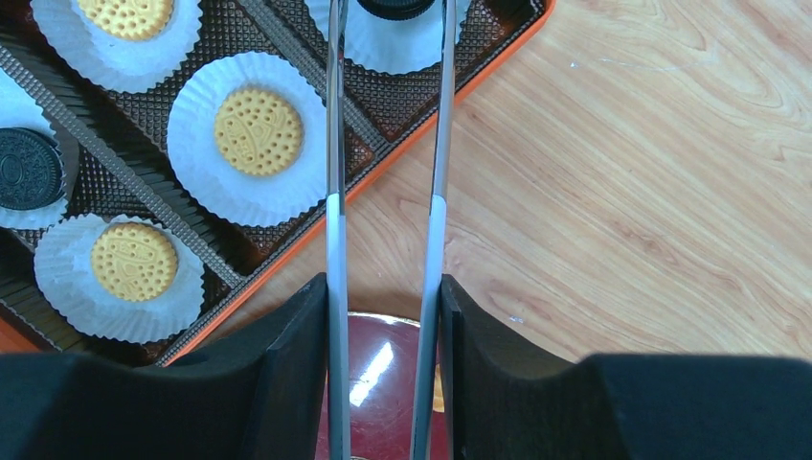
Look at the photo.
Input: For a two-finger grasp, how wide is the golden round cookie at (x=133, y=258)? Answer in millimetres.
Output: Roughly 49 mm.
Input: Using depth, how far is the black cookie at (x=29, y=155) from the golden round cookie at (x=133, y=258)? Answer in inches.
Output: About 3.1 in, straight-line.
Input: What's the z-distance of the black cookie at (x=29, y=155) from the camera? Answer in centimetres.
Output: The depth is 22.8 cm.
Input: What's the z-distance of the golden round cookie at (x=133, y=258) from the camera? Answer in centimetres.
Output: Approximately 24.2 cm.
